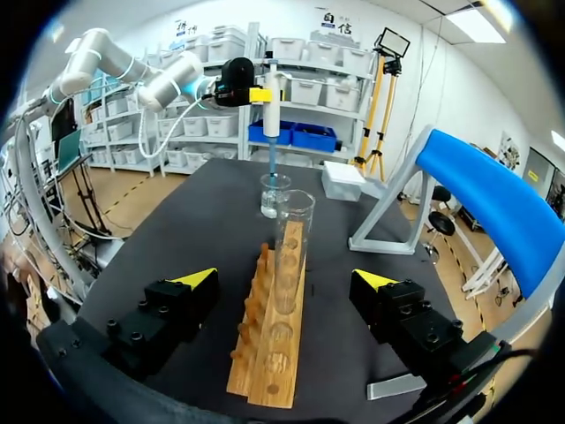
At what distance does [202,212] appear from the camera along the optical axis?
1.341 ft

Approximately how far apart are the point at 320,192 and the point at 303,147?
127.6cm

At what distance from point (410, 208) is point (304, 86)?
196.3 centimetres

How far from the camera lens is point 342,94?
1378 mm

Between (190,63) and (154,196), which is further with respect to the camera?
(154,196)

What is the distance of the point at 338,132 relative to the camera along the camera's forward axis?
82.75 inches

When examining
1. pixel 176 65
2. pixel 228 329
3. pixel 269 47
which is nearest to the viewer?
pixel 228 329

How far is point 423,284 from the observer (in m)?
0.277

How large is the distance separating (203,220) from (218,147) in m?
1.958

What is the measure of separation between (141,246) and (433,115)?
3.053 m

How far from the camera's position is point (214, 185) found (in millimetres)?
518

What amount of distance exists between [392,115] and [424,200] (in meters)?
2.219

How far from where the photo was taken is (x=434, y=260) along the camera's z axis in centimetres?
131.8

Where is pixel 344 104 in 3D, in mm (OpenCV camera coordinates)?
(525, -914, 1438)

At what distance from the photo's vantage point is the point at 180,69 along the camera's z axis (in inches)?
11.84

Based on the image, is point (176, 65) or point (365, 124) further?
point (365, 124)

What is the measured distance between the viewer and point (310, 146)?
168.5 centimetres

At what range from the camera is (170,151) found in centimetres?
196.4

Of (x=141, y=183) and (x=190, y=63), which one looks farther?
(x=141, y=183)

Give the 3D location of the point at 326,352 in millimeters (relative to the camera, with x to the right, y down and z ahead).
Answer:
(53, 193, 186)

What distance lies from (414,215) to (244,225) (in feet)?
7.597

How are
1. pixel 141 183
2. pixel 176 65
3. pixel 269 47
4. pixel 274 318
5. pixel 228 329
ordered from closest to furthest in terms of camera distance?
pixel 274 318 → pixel 228 329 → pixel 176 65 → pixel 269 47 → pixel 141 183

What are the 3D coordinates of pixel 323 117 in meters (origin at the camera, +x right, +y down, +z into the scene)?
(0.446, -1.061, 2.027)
